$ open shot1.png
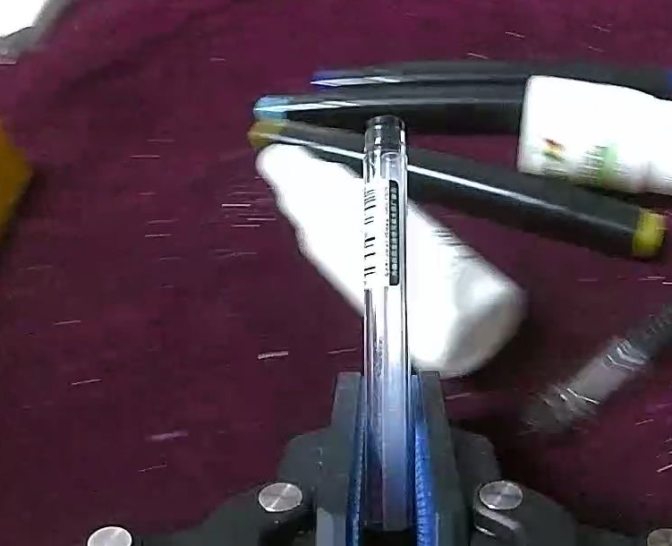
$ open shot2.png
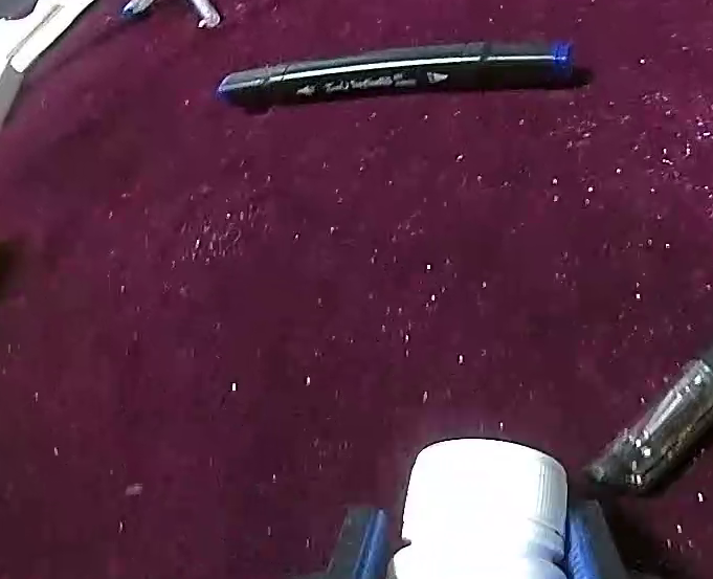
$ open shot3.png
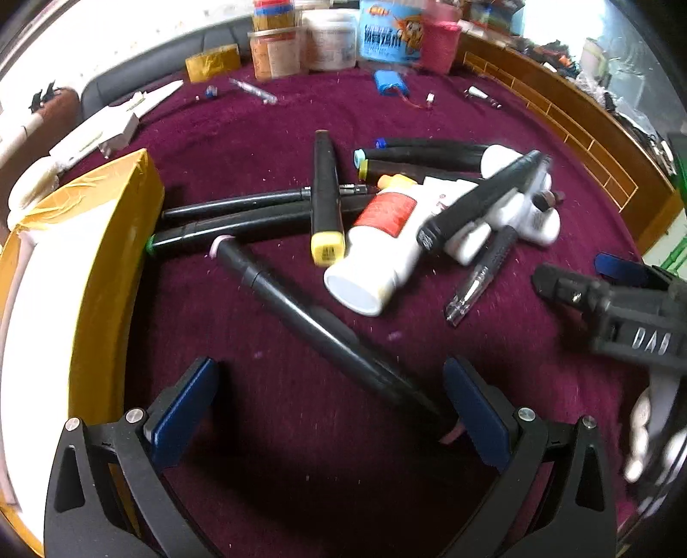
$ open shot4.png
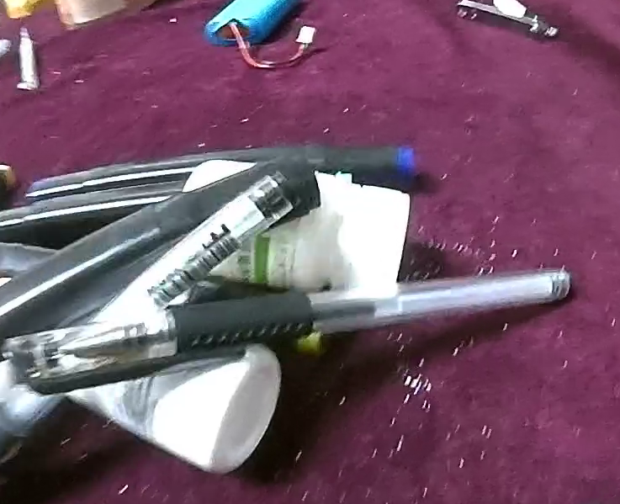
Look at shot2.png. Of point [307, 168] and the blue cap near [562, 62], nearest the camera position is the blue cap near [562, 62].
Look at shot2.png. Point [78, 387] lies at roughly 0.209 metres from the camera.
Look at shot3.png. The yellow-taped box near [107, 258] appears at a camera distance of 0.102 metres.
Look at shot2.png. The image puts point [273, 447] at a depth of 0.162 metres.
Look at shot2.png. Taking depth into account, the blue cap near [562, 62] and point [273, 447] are 0.149 metres apart.
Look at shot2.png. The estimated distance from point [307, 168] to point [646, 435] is 0.152 metres.
